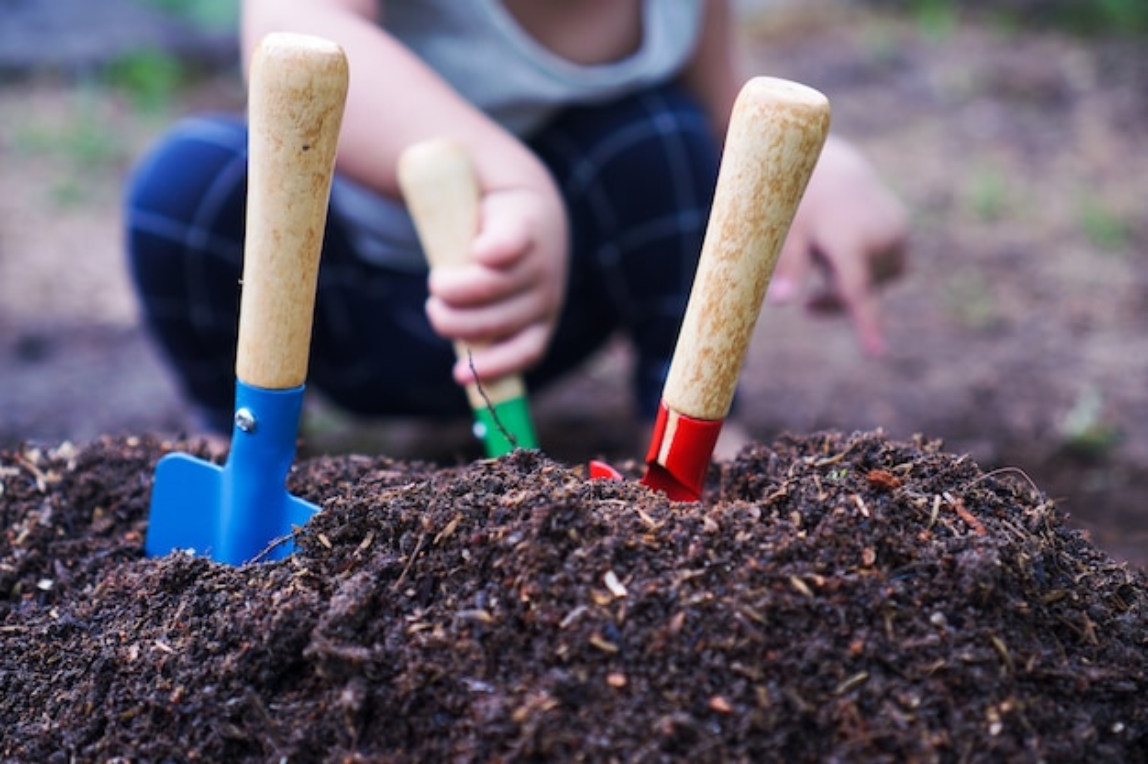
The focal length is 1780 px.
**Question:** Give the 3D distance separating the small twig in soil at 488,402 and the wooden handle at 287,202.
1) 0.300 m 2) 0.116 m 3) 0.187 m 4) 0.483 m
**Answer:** 2)

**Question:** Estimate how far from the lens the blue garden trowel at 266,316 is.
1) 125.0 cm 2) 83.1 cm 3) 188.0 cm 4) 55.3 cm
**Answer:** 4)

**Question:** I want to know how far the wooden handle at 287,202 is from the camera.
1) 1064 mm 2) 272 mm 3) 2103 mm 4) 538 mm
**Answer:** 4)

